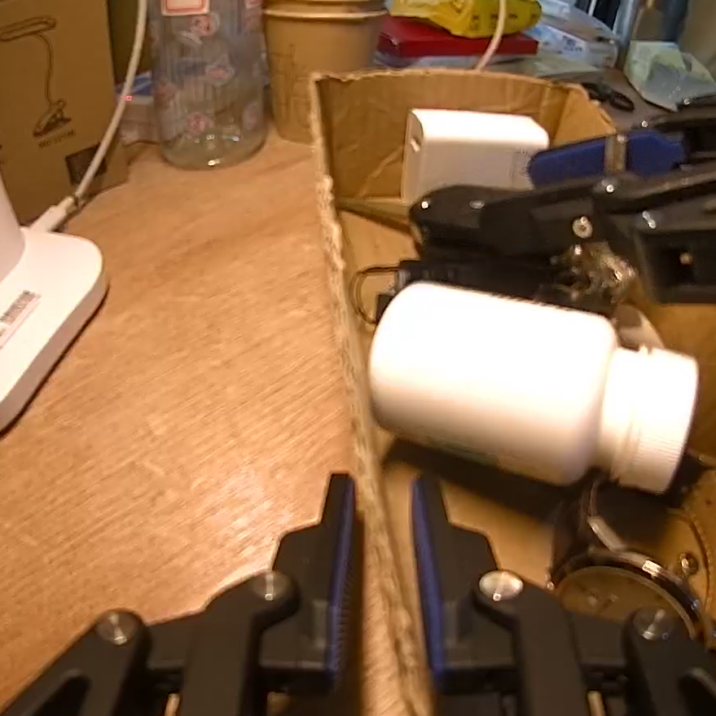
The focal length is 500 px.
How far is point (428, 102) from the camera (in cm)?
19.7
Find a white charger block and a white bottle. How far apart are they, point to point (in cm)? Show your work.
White charger block: pixel (451, 147), depth: about 18.5 cm
White bottle: pixel (533, 389), depth: about 10.3 cm
Gap in the image plane: about 9.3 cm
Depth gap = 18.5 - 10.3 = 8.2 cm
Straight-line distance = sqrt(gap in the image plane^2 + depth gap^2) = sqrt(9.3^2 + 8.2^2) = 12.4 cm
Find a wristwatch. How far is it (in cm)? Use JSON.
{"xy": [600, 573], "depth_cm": 9.8}
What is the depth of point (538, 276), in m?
0.154
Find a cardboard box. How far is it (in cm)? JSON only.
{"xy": [35, 3], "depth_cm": 13.4}
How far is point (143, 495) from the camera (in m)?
0.129
